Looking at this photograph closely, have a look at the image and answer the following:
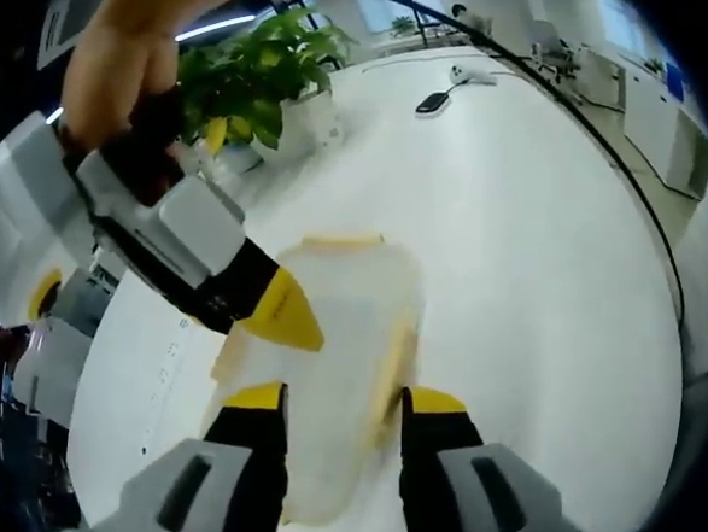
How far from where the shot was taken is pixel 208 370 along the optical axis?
240mm

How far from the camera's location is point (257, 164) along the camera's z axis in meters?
0.56

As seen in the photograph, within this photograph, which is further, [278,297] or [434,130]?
[434,130]

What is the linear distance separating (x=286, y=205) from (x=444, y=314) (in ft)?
0.95

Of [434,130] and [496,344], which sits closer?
[496,344]

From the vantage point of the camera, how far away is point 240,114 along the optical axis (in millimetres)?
312

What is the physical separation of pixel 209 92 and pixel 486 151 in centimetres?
42.3

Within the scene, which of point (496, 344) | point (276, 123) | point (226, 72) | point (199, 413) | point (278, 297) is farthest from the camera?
point (276, 123)

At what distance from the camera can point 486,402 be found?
0.461ft

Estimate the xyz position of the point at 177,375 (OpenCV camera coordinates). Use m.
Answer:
(-0.229, 0.144, 0.251)

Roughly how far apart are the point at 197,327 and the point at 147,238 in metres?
0.28

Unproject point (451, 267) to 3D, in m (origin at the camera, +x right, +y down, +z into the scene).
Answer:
(0.087, 0.001, 0.216)

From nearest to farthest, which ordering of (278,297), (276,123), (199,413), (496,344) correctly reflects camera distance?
(278,297), (496,344), (199,413), (276,123)

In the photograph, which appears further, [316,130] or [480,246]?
[316,130]

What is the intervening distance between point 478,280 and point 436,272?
39 millimetres

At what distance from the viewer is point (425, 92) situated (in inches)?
20.35

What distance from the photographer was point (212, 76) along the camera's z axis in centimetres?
26.3

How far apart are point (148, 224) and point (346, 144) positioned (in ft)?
1.47

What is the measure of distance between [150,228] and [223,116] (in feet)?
1.17

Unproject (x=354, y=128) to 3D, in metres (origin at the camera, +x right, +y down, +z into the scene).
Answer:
(0.002, -0.291, 0.485)

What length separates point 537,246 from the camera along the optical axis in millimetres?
192

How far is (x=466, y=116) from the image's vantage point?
375 millimetres

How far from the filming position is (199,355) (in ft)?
0.85
